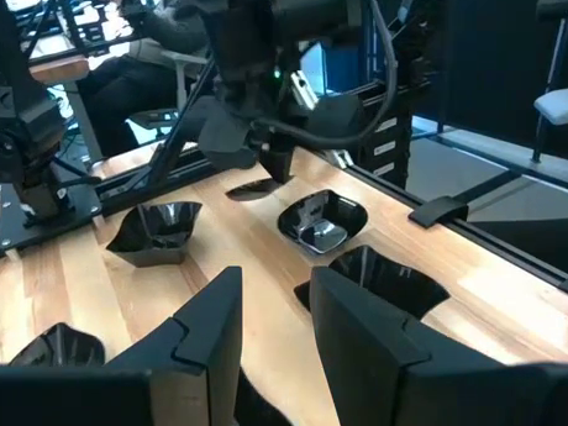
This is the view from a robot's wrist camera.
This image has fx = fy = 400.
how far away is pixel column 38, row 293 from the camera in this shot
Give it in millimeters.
Around 392 millimeters
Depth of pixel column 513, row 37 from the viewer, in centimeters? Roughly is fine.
Around 184 centimeters
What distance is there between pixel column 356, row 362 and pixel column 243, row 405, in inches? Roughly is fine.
Around 8 inches
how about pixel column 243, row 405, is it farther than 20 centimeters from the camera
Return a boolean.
True
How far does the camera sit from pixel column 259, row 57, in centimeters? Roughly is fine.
Around 34 centimeters
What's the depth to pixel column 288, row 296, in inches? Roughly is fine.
Around 14 inches
